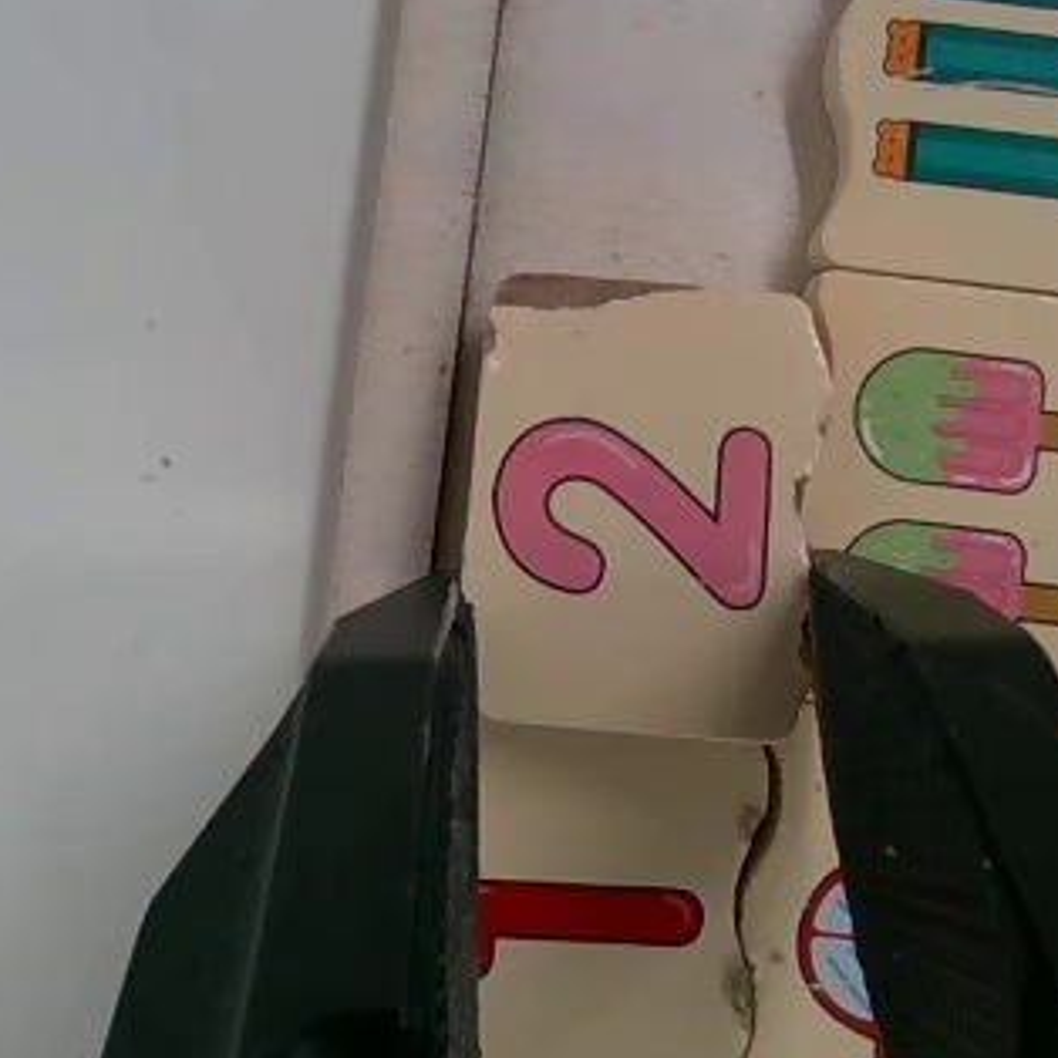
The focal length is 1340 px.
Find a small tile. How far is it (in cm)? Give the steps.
Location: (645, 436)
Edge pixels: (625, 729), (661, 286)
Size in pixels = sqrt((661 - 625)^2 + (729 - 286)^2) = 444 px
Actual size ≈ 3.3 cm
Distance = focal length * actual size / size in pixels = 1340 * 3.3 / 444 = 10.0 cm
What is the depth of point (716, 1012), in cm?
10.6
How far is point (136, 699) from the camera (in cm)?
11.1
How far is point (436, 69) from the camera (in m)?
0.110
